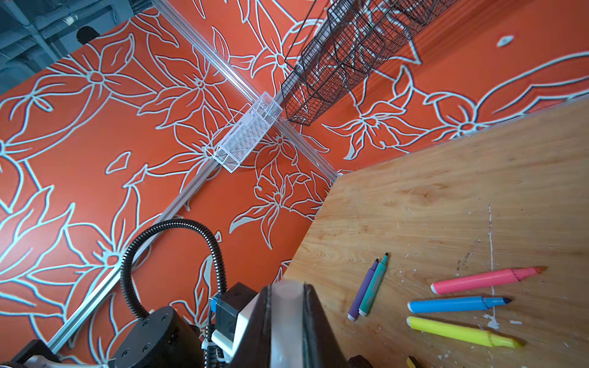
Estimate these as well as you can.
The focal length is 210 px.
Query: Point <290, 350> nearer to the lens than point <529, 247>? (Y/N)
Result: Y
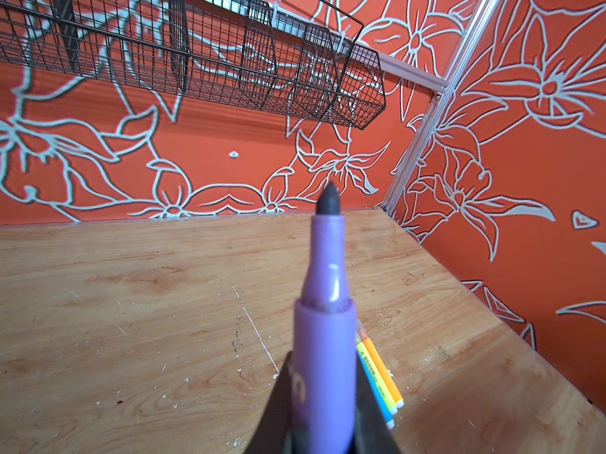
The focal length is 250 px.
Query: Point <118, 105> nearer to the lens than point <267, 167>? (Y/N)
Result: Y
